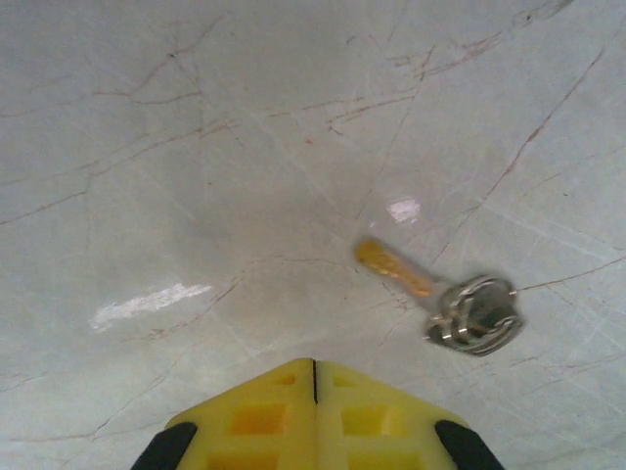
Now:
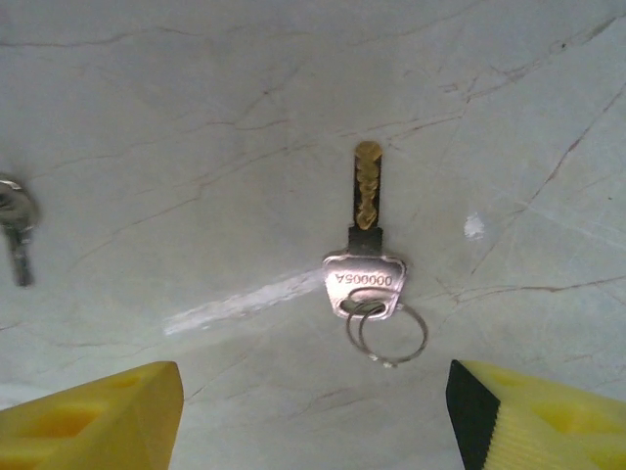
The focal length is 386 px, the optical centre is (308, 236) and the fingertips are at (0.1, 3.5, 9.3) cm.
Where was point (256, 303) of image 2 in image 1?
[172, 319]
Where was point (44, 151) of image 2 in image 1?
out of view
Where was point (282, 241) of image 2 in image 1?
[199, 244]
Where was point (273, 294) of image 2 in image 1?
[192, 307]
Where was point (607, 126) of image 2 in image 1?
[568, 115]
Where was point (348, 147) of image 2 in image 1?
[280, 130]
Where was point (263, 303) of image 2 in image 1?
[180, 318]
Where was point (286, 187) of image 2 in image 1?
[202, 179]
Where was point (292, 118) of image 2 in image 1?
[208, 91]
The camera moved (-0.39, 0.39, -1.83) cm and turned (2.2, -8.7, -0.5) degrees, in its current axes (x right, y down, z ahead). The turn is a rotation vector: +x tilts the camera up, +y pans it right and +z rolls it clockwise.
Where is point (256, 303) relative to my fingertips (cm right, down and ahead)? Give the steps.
Match in image 1: (172, 319)
Lens distortion: small
With the camera's turn undone = (172, 319) rotated by (-2.2, 8.7, 0.5) degrees = (233, 330)
Parallax in y = 330 - 303 = 27 px
Pixels from centre = 330 - 236 = 94 px
Depth = (focal length * move down - pixels from centre * move ahead) / parallax = (386 * 0.39 - 94 * (-1.83)) / 27 = (150.54 - (-172.02)) / 27 = 322.56 / 27 = 11.9 cm
Right of the camera = (x - centre x) * depth / focal length = (256 - 308) * 11.9 / 386 = -1.6 cm
Down from the camera = (y - centre y) * depth / focal length = (303 - 236) * 11.9 / 386 = 2.1 cm
Offset = (right, down, depth) - fingertips = (-1.6, 2.1, 11.9) - (0.1, 3.5, 9.3) = (-1.7, -1.4, 2.6) cm
Is that point where the fingertips would close? no
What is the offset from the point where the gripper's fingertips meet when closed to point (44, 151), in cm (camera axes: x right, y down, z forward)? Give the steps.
Match in image 1: out of view, so can't triangulate
Depth: about 10.4 cm
Right of the camera = (x - centre x) * depth / focal length = (44 - 308) * 10.4 / 386 = -7.1 cm
Down from the camera = (y - centre y) * depth / focal length = (151 - 236) * 10.4 / 386 = -2.3 cm
Offset = (right, down, depth) - fingertips = (-7.1, -2.3, 10.4) - (0.1, 3.5, 9.3) = (-7.2, -5.8, 1.1) cm
Is that point where the fingertips would close? no
